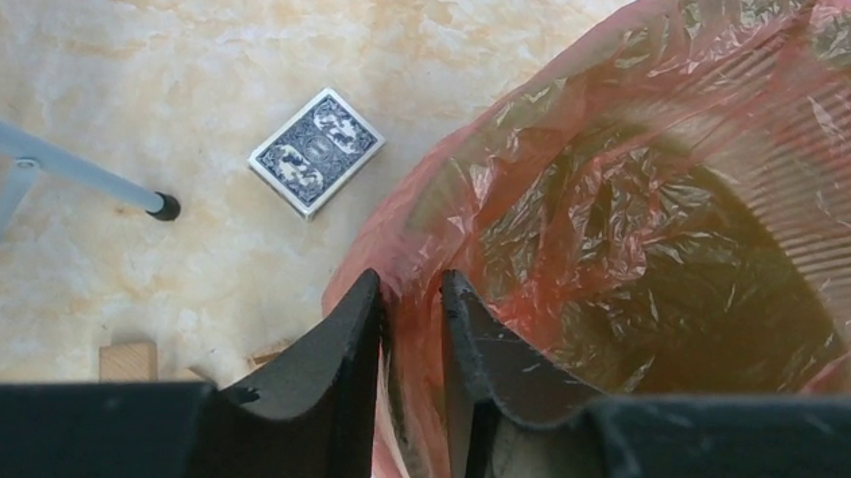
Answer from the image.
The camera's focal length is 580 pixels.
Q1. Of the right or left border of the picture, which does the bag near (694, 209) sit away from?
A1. Left

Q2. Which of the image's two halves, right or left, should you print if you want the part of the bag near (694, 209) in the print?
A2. Right

